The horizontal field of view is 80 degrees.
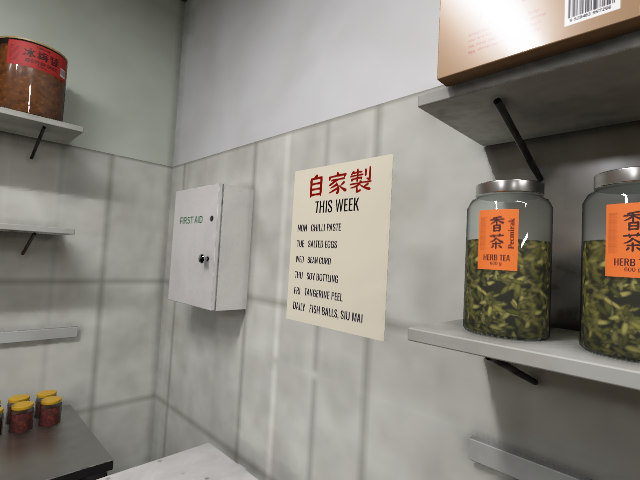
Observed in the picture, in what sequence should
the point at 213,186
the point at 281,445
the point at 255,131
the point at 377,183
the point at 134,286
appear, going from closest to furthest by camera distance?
the point at 377,183 < the point at 281,445 < the point at 213,186 < the point at 255,131 < the point at 134,286

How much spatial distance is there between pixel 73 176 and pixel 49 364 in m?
0.825

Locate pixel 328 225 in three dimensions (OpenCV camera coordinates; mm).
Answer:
(26, -45, 1183)

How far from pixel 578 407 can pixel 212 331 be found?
1311 millimetres

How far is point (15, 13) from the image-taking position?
1568mm

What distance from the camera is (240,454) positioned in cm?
142.0

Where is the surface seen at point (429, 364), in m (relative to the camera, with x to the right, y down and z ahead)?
(0.261, 0.297, 0.913)

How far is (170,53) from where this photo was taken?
202.2 centimetres

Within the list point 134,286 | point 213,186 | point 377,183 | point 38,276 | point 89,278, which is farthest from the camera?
point 134,286

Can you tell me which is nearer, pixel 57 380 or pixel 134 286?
pixel 57 380

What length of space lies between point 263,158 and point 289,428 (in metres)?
0.951

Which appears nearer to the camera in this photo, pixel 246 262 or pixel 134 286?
pixel 246 262

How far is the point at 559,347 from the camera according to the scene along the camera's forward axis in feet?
1.788

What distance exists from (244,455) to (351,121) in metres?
1.228

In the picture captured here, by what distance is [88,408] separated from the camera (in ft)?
5.771

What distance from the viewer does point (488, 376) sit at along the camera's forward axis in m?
0.816

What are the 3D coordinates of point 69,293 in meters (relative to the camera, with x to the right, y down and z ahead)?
(-1.114, 0.238, 1.705)

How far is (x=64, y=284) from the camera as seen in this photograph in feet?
5.548

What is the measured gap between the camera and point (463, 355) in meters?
0.857

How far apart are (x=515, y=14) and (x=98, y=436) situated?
2.189 metres

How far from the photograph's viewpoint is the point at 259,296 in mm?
1408

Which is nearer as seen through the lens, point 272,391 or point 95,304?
point 272,391

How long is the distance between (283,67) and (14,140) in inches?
45.20
